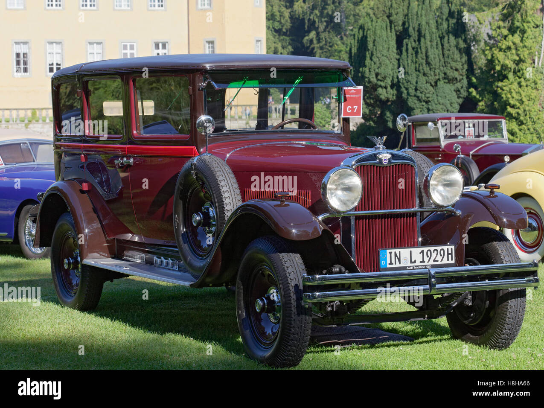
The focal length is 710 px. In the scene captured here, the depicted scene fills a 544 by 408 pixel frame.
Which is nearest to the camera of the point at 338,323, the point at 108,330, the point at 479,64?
the point at 338,323

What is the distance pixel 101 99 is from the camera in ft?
22.2

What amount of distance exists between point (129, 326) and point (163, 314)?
2.09 feet

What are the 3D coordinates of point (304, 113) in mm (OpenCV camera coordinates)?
(289, -794, 6269)

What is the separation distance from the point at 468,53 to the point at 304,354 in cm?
3392

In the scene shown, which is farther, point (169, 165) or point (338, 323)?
point (169, 165)

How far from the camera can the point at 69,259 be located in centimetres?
693

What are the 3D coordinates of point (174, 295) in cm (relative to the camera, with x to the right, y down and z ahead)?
(-102, 96, 747)

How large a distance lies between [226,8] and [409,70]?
35.1ft

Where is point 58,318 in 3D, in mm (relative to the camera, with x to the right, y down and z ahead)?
(-1888, 1012, 6298)

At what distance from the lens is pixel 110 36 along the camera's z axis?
1535 inches

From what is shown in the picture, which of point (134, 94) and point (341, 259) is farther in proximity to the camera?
point (134, 94)

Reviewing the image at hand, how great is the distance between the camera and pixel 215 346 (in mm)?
5298

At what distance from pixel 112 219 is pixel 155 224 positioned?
64cm

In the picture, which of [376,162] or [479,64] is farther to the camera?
[479,64]

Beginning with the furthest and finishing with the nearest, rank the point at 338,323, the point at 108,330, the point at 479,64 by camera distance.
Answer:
the point at 479,64
the point at 108,330
the point at 338,323

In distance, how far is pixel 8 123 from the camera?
35.1 metres

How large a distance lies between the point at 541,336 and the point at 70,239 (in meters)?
4.37

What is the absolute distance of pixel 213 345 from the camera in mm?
5325

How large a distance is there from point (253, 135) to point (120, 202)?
4.76 feet

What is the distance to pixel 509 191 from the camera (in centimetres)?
880

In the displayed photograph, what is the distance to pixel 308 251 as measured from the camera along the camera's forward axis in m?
4.83

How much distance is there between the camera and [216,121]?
19.3 ft
